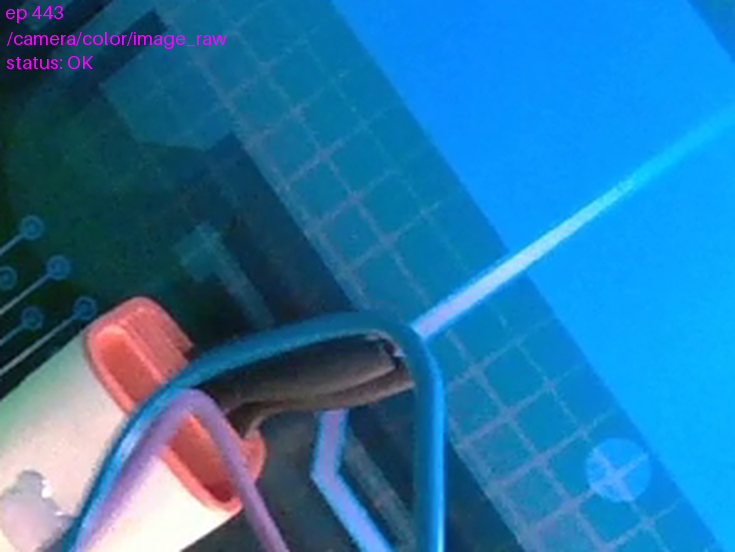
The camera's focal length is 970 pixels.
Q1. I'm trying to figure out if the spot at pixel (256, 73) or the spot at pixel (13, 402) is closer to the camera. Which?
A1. The spot at pixel (13, 402)

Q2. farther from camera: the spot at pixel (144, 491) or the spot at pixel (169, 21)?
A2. The spot at pixel (169, 21)

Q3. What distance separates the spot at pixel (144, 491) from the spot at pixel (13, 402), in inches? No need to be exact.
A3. 3 inches

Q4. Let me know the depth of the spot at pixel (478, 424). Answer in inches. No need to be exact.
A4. 26 inches

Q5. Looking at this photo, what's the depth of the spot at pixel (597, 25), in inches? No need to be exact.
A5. 25 inches

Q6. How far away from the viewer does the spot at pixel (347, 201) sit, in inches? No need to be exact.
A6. 27 inches

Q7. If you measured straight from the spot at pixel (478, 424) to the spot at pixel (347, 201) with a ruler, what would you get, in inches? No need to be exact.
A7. 7 inches

